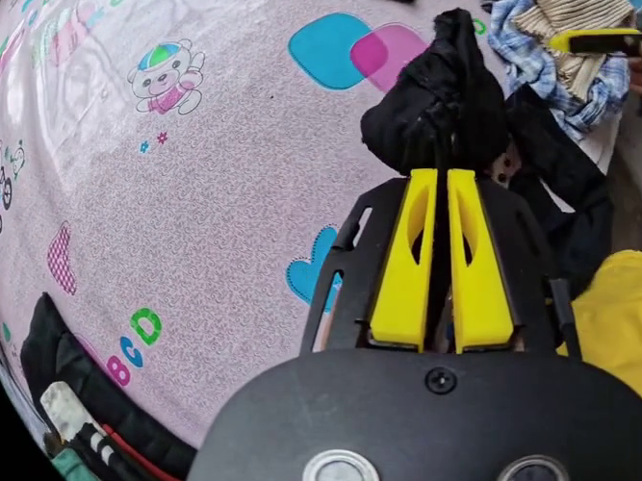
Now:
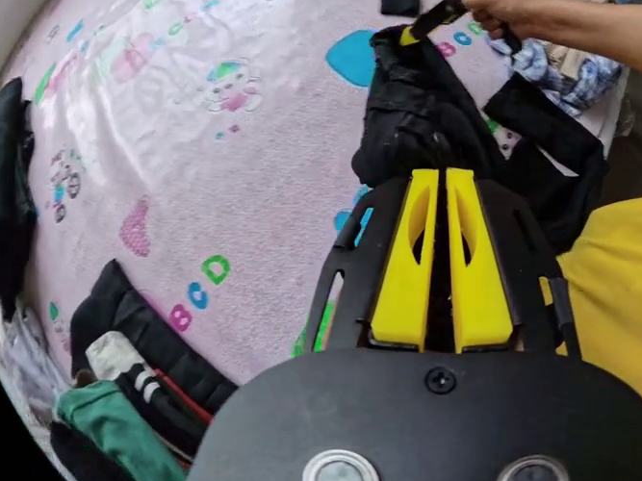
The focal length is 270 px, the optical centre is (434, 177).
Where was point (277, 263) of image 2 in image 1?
[217, 324]
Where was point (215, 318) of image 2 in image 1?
[154, 380]
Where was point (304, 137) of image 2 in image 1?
[249, 155]
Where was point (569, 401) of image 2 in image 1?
on the gripper
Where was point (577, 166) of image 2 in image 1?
[576, 202]
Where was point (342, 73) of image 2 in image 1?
[307, 69]
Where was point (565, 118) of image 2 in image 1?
[569, 144]
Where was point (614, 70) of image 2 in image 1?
[623, 95]
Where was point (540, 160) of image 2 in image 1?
[540, 192]
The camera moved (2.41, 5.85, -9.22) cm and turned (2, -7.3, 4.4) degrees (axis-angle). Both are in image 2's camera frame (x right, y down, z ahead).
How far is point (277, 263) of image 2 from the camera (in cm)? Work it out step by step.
Match in image 1: (217, 324)
Lens distortion: too large to triangulate
Depth ~ 30.6 cm
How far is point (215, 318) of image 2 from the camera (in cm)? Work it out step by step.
Match in image 1: (154, 380)
Lens distortion: too large to triangulate
Depth ~ 25.4 cm
